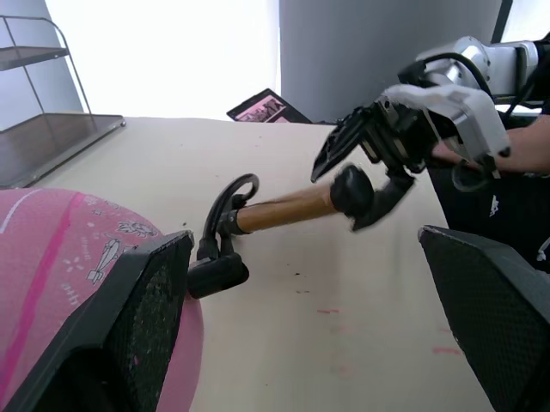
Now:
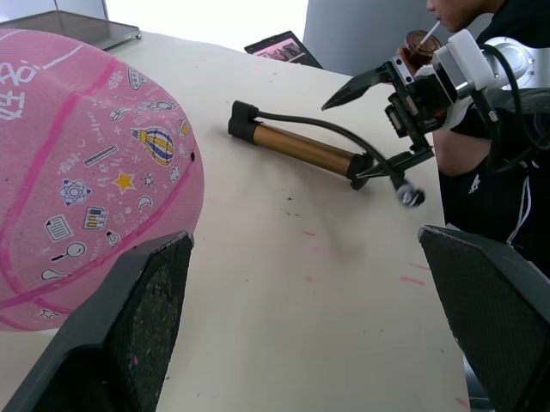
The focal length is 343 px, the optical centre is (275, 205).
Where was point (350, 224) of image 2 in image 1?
[366, 292]
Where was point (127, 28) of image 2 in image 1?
[111, 118]
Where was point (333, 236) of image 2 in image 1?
[350, 311]
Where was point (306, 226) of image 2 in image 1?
[320, 304]
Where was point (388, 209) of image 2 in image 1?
[402, 266]
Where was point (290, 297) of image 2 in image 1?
[317, 399]
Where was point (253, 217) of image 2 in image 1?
[262, 304]
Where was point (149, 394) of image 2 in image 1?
on the gripper
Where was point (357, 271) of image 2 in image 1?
[386, 350]
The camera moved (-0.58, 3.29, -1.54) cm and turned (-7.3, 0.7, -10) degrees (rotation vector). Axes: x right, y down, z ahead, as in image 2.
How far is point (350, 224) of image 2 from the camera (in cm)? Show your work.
Same point in image 1: (366, 292)
Lens distortion: small
Without the rotation = (366, 292) rotated by (7.3, -0.7, 10) degrees = (347, 260)
Parallax in y = 260 - 224 = 36 px
Pixels from centre = 260 - 205 = 55 px
Depth = (focal length × move down - pixels from centre × move ahead) / parallax = (343 × 3.29 - 55 × (-1.54)) / 36 = (1128.47 - (-84.7)) / 36 = 1213.17 / 36 = 33.7 cm
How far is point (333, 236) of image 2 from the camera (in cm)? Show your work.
Same point in image 1: (350, 311)
Lens distortion: small
Without the rotation = (350, 311) rotated by (7.3, -0.7, 10) degrees = (328, 275)
Parallax in y = 275 - 236 = 39 px
Pixels from centre = 275 - 205 = 70 px
Depth = (focal length × move down - pixels from centre × move ahead) / parallax = (343 × 3.29 - 70 × (-1.54)) / 39 = (1128.47 - (-107.8)) / 39 = 1236.27 / 39 = 31.7 cm
